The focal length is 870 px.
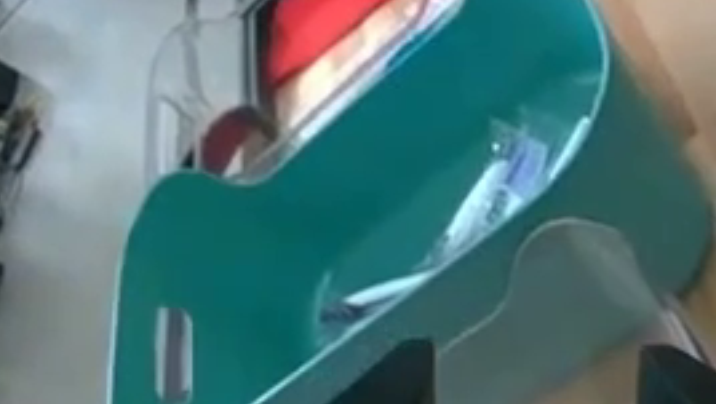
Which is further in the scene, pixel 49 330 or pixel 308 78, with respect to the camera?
pixel 49 330

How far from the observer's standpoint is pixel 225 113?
25.50 inches

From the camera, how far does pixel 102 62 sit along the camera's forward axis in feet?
12.60

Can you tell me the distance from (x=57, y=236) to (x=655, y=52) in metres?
3.16

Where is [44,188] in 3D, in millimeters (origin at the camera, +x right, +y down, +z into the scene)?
(-1240, -48, 3675)

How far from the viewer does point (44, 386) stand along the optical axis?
9.344 feet

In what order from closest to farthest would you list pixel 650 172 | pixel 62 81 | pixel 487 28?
pixel 650 172, pixel 487 28, pixel 62 81

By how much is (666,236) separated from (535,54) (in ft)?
0.50

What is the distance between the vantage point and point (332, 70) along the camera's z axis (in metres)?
0.65

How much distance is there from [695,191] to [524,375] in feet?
0.34

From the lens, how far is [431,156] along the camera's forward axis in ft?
1.57

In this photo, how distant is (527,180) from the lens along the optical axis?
42.8cm

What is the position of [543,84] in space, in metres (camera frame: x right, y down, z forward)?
(0.097, -0.061, 0.443)

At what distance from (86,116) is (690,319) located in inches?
142.16

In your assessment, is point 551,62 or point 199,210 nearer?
point 551,62

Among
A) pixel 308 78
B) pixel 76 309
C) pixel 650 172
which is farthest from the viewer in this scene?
pixel 76 309

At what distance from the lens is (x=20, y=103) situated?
435.4cm

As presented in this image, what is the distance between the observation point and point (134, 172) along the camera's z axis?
121.72 inches

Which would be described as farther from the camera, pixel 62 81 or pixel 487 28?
pixel 62 81

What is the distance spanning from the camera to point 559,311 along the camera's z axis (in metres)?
0.32

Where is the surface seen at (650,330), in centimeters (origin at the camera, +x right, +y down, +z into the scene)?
(12.0, 5.3, 34.1)

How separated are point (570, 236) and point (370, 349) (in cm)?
8.3

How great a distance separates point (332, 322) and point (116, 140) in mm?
3009
